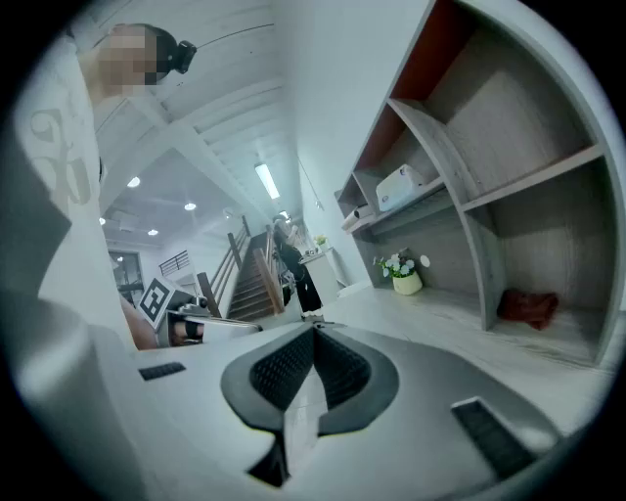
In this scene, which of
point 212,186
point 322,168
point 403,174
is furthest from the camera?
point 212,186

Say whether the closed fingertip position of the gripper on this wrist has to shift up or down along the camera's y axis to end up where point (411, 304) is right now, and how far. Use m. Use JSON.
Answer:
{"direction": "down", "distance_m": 0.157}

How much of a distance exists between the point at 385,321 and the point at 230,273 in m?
4.07

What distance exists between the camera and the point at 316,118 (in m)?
0.88

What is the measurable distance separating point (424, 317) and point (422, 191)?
14.22 inches

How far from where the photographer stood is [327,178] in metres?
1.25

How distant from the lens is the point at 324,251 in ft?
6.04

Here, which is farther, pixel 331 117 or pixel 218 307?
pixel 218 307

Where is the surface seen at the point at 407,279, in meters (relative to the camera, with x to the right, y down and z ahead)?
(0.385, 0.130, 0.542)

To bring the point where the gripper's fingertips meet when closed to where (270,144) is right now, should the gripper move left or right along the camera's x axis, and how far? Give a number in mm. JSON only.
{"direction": "left", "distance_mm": 674}

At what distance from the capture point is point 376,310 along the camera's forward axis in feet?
1.81

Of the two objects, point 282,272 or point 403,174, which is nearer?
point 403,174

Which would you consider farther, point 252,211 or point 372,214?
point 252,211

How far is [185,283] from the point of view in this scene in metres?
2.75

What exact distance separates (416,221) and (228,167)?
2735mm

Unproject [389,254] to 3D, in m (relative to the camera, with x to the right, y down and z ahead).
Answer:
(0.411, 0.038, 0.747)

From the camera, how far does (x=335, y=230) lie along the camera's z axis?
1.73 m

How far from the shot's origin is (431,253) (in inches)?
17.95

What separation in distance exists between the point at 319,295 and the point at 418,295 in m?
1.40

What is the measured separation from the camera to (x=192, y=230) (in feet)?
9.87

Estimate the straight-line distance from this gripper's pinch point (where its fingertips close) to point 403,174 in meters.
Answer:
0.43

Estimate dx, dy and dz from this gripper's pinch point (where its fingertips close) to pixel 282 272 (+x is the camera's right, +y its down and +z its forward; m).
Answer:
(-0.468, 0.316, 2.051)

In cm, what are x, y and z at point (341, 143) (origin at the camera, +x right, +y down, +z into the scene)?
(16.2, -60.8, 74.6)

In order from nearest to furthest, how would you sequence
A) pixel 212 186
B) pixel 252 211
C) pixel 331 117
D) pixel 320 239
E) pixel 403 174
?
pixel 403 174 < pixel 331 117 < pixel 320 239 < pixel 212 186 < pixel 252 211

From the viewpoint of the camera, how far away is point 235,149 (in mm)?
1810

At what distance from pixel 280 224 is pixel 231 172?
1355 millimetres

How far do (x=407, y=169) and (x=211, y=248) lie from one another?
4.58 metres
